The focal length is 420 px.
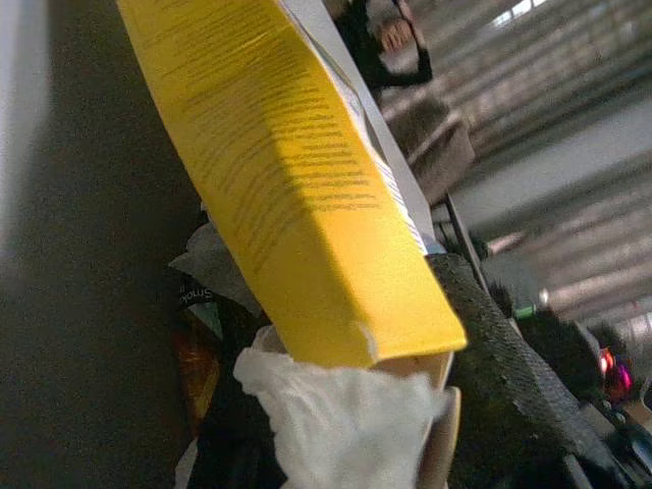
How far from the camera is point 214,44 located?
3.35 inches

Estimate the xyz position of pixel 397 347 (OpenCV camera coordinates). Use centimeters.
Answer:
(0.9, 1.3, 5.4)

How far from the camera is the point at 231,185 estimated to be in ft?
0.226

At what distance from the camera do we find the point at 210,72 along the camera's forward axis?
0.083 metres

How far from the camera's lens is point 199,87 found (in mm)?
83

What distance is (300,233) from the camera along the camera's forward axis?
0.059 m

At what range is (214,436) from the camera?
0.199 ft

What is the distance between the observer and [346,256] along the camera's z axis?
0.057 metres

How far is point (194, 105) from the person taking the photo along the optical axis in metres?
0.082

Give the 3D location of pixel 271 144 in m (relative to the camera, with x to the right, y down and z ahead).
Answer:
(-0.009, -0.016, 0.067)

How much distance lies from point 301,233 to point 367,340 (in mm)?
17

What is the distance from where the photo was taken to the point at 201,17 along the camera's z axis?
3.53 inches

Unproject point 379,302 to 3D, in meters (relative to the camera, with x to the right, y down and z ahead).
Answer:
(0.006, 0.008, 0.055)
